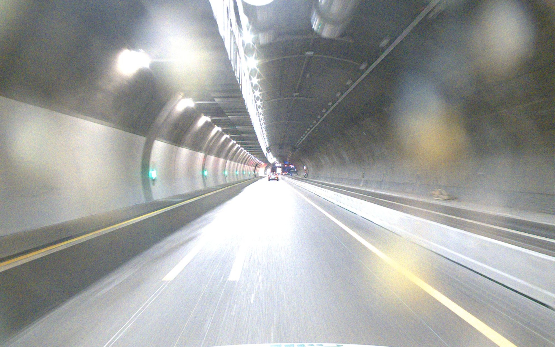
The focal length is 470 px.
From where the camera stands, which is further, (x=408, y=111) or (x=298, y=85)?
(x=298, y=85)

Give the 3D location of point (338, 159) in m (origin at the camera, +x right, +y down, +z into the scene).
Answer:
(8.74, -1.68, 73.02)

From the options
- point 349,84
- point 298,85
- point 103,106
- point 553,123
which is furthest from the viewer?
point 298,85

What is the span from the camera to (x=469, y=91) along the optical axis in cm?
2163

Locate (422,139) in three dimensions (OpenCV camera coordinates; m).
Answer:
(9.47, -2.03, 31.47)

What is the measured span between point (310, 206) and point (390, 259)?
40.3 ft

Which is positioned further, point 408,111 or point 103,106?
point 408,111

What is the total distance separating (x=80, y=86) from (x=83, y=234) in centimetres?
464

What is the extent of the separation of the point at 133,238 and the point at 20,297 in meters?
4.83

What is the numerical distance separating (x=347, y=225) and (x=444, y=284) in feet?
23.5

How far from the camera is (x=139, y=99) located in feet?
60.7

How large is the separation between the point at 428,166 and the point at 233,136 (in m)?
24.4

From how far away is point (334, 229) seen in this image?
1251cm

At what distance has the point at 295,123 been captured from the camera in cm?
6599

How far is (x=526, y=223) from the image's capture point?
14605 mm

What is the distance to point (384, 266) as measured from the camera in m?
7.62

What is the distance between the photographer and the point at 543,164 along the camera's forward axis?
18.3 metres

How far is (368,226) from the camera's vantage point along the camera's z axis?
1327cm

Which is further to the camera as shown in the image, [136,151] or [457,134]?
[457,134]

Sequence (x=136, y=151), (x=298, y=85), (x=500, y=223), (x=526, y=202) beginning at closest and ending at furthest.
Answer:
(x=500, y=223), (x=526, y=202), (x=136, y=151), (x=298, y=85)

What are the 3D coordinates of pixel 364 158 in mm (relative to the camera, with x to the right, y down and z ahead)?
(9264, -1286, 52632)

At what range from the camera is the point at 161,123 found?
23.3m

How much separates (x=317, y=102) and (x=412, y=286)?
3921cm
